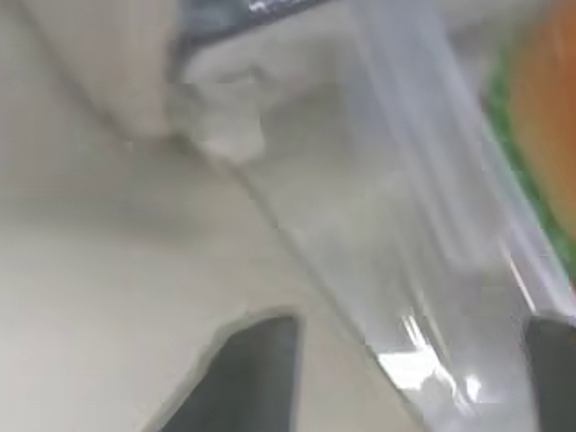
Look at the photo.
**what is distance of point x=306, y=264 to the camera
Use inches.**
It's roughly 9.0 in from the lens.

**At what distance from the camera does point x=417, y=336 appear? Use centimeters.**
Roughly 22.2 cm.

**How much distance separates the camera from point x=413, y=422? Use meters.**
It's 0.209 m away.

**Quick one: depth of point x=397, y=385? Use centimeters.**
That's 21.5 cm.

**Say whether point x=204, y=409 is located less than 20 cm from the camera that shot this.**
yes

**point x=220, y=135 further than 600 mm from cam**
no

